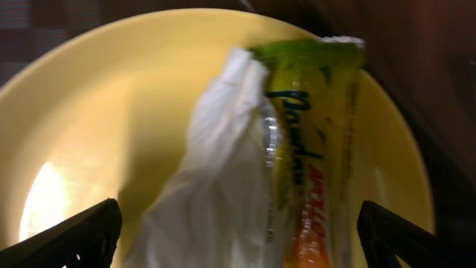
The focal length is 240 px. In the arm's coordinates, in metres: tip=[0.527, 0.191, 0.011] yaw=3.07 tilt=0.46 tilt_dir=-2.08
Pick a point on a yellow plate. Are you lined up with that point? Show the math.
Yellow plate: pixel (97, 104)
Where the gripper would land: (235, 221)
Error right in the image ≈ -0.051 m
Error up in the image ≈ 0.045 m
Image right, in the arm's axes = (cos(yaw), sin(yaw)) = (cos(3.07), sin(3.07)) = (-0.997, 0.072)
Image up, in the arm's axes = (-sin(yaw), cos(yaw)) = (-0.072, -0.997)
Move = error right × image right + error up × image up = -0.051 × (-0.997, 0.072) + 0.045 × (-0.072, -0.997) = (0.048, -0.049) m
New position = tip + move = (0.527, 0.191) + (0.048, -0.049) = (0.575, 0.142) m
Distance to move = √(0.048² + (-0.049)²) = 0.069 m
Lined up (within 0.02 m)? 0.069 ≥ 0.02, so no
